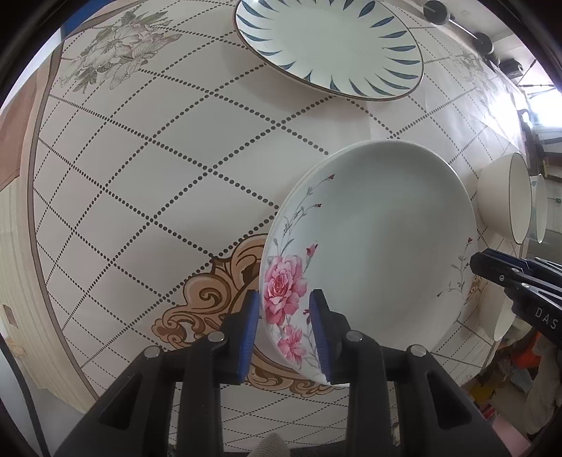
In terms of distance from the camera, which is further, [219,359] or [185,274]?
[185,274]

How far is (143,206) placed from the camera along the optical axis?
14.6 cm

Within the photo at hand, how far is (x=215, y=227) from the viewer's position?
156 mm

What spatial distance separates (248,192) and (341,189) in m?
0.066

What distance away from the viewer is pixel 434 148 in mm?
164

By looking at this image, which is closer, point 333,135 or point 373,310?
point 333,135

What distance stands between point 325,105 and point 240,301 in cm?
17.4

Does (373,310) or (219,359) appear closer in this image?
(219,359)

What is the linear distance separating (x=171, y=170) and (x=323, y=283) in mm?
145

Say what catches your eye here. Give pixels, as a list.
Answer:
- blue-leaf plate (326, 46)

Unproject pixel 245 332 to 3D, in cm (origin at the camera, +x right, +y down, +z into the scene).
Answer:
(-1.5, 3.8, 8.2)

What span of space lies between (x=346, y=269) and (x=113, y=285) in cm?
21.0

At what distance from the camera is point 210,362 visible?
6.1 centimetres

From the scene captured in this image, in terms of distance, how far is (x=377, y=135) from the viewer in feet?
0.514

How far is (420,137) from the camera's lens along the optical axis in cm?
16.1

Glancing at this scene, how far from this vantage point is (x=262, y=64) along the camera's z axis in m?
0.136

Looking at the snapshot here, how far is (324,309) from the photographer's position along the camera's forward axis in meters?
0.094

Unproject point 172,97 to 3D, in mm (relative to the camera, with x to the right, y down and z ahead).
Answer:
(-90, -116, 132)
